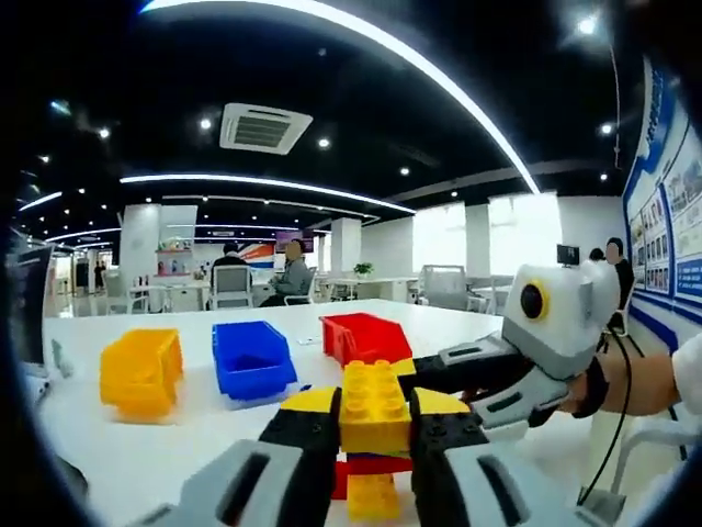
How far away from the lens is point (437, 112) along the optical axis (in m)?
2.094

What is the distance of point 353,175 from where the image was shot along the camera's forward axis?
394.4 cm

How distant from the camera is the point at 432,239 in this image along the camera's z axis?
5.255m

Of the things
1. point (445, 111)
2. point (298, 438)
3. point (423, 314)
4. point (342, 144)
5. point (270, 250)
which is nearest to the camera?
point (298, 438)

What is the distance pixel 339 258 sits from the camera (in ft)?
18.153

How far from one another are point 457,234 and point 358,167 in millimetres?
2635

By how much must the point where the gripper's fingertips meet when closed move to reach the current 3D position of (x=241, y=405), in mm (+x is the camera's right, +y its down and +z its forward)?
(-166, 113, 122)

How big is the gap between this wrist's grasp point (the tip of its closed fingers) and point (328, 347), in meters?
0.361

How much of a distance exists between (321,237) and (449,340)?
18.028 feet

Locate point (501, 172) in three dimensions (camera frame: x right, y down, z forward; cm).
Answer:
(243.5, -200.4, 333.9)

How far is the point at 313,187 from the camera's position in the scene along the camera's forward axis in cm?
393.5

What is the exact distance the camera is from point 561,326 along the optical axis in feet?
0.321

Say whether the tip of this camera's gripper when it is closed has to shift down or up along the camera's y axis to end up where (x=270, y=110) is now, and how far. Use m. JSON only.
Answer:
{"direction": "up", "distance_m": 1.701}

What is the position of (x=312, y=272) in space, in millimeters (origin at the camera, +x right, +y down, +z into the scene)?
(-650, -125, 2667)

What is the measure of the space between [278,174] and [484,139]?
342.5 cm

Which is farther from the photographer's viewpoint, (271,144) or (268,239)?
(268,239)

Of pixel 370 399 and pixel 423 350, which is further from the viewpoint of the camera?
pixel 423 350

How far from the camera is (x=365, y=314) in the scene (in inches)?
20.58

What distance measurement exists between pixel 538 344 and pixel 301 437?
141mm

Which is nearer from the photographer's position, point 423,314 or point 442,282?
point 423,314

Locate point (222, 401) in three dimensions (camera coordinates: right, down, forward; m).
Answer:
(-0.203, 0.164, 0.246)

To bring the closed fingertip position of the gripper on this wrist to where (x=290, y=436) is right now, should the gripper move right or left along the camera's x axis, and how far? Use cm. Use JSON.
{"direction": "left", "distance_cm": 2.3}

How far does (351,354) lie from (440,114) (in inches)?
114.77

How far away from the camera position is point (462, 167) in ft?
11.406

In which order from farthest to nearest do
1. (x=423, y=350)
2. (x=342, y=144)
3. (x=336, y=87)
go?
(x=342, y=144)
(x=336, y=87)
(x=423, y=350)

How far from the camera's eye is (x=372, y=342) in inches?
19.33

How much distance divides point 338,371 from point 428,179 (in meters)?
4.476
